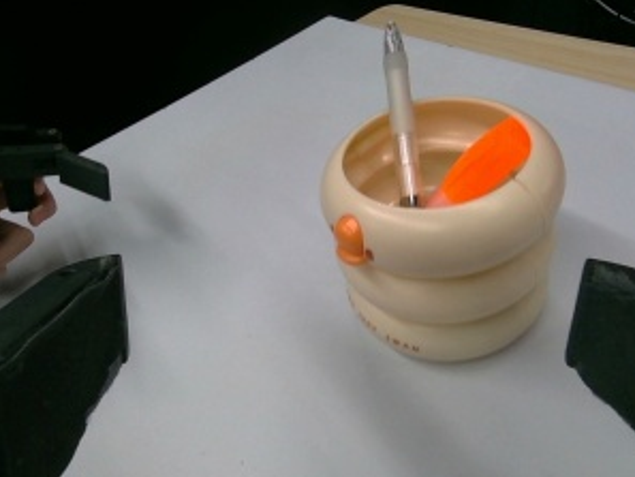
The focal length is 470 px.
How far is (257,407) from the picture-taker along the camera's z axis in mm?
244

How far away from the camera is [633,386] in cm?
7.7

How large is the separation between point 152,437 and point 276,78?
39.7 cm

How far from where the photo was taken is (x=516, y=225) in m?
0.171

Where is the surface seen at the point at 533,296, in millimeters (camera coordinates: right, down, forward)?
(99, 26, 217)

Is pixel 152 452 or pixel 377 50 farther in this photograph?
pixel 377 50

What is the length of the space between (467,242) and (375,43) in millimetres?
409

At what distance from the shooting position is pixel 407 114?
0.220 m

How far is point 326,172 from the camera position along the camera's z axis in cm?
21.6

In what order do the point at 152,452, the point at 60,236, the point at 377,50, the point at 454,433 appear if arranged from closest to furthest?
the point at 454,433
the point at 152,452
the point at 60,236
the point at 377,50

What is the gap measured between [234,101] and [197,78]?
1.964 ft

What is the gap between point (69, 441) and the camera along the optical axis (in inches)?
2.68

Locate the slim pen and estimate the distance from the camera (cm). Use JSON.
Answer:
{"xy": [400, 112], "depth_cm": 22.1}

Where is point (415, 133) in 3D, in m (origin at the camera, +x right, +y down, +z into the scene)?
(0.050, -0.054, 0.239)

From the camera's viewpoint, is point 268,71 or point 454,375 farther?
point 268,71

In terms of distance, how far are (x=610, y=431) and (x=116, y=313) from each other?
207 millimetres

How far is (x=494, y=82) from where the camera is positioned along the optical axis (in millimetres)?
404

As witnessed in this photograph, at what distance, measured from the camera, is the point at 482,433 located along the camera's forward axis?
0.685 ft
